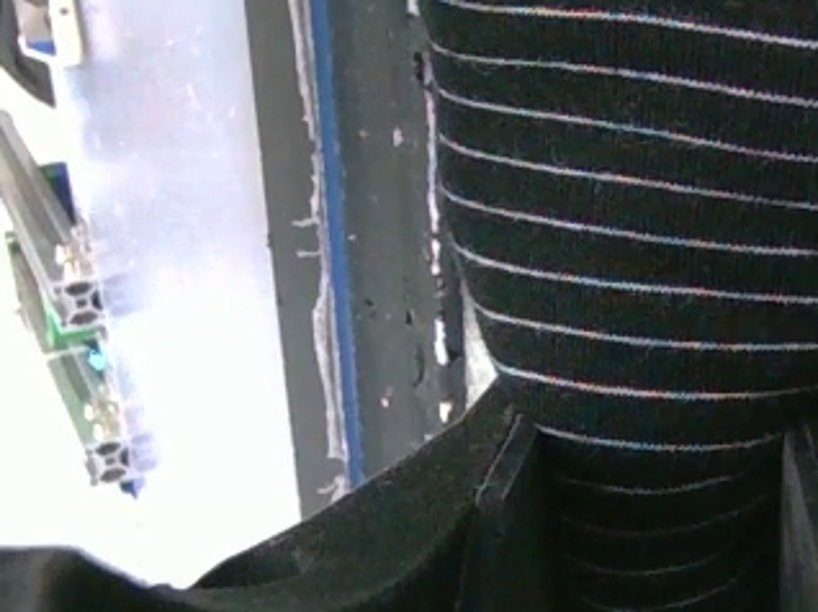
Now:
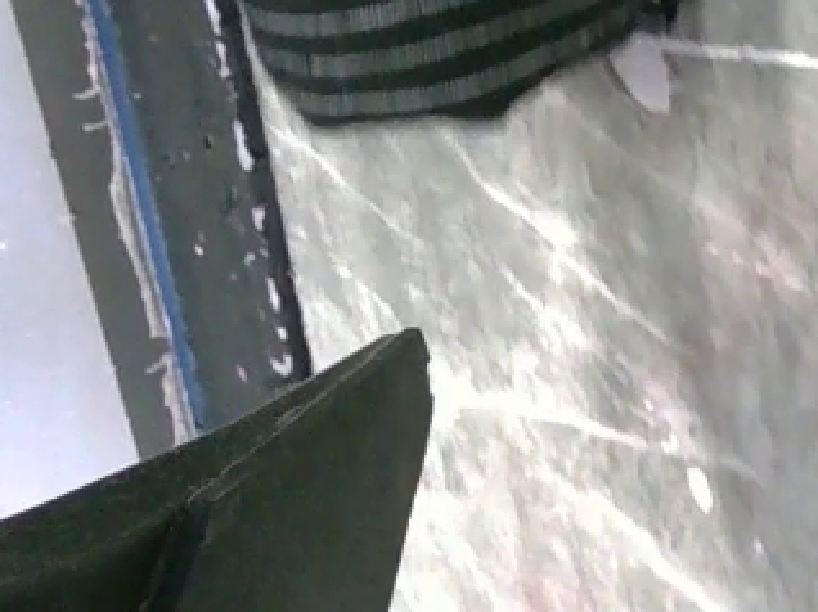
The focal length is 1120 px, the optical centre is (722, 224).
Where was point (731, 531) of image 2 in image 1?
out of view
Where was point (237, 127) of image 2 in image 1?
[438, 323]
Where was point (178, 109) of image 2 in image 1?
[386, 273]
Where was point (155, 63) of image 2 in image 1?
[372, 221]
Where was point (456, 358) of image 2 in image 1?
out of view
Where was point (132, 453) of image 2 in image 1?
[296, 523]
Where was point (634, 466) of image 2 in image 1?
out of view
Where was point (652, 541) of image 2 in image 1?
out of view
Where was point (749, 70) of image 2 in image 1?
out of view
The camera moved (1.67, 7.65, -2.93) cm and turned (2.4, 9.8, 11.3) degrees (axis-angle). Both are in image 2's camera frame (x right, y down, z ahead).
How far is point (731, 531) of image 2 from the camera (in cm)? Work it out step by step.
Match in image 1: out of view, so can't triangulate
Depth by eye: about 21.0 cm
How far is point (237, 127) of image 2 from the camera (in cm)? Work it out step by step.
Match in image 1: (438, 323)
Lens distortion: small
With the camera's turn undone = (438, 323) rotated by (-2.4, -9.8, -11.3) degrees = (254, 455)
Disparity in y = 455 - 127 = 328 px
Pixels from centre = 455 - 224 = 231 px
Depth = (focal length * move down - pixels from centre * move ahead) / disparity = (1120 * 7.65 - 231 * (-2.93)) / 328 = (8568 - (-676.83)) / 328 = 9244.83 / 328 = 28.2 cm
